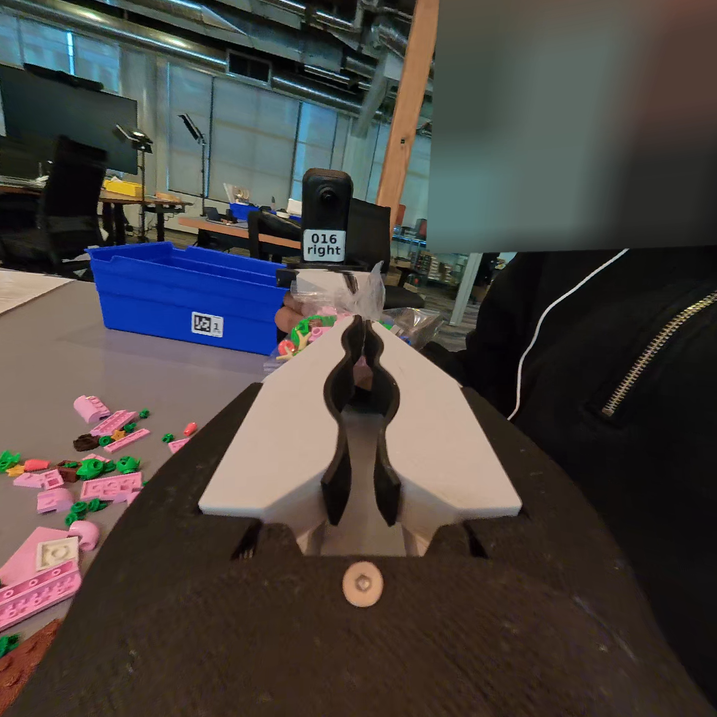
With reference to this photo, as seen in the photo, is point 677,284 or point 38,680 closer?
point 38,680

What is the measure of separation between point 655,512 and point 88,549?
31.1 cm

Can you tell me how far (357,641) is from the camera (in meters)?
0.045

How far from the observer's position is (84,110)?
15.571 feet

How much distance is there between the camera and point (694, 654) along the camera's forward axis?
147 mm

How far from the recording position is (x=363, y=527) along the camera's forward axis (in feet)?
0.806

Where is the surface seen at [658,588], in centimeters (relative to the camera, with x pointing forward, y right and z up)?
(16.7, 15.0, -11.5)

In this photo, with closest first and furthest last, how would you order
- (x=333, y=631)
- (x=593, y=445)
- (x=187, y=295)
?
(x=333, y=631)
(x=593, y=445)
(x=187, y=295)

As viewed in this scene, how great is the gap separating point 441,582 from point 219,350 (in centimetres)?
47.5

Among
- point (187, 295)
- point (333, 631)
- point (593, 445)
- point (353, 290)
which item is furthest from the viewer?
point (187, 295)

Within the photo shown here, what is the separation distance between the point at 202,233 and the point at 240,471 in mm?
1975

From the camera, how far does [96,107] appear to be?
187.22 inches

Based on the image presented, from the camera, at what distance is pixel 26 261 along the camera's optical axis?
71.78 inches

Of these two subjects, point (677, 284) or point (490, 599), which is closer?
point (490, 599)

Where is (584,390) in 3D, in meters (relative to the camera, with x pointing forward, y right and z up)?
(0.237, 0.161, -0.022)

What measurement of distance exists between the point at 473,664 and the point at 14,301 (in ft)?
2.210

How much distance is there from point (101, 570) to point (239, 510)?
0.022 meters

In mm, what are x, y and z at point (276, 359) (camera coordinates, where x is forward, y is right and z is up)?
(194, -46, -1)

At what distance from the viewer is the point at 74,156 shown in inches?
67.30

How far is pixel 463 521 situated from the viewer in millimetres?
63

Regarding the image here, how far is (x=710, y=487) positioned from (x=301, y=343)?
21.6 centimetres

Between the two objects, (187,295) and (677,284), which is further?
(187,295)

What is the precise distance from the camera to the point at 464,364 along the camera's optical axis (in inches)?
17.17
